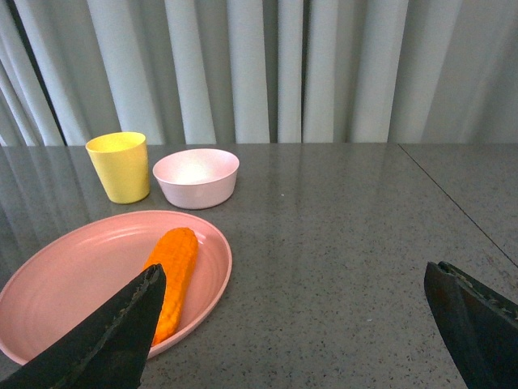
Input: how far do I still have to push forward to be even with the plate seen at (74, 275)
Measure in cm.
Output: 16.3 centimetres
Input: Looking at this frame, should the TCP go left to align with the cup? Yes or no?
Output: yes
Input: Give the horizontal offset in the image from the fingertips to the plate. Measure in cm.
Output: left by 19.5 centimetres
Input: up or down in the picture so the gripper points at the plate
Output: down
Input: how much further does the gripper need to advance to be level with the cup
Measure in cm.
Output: 30.3 centimetres
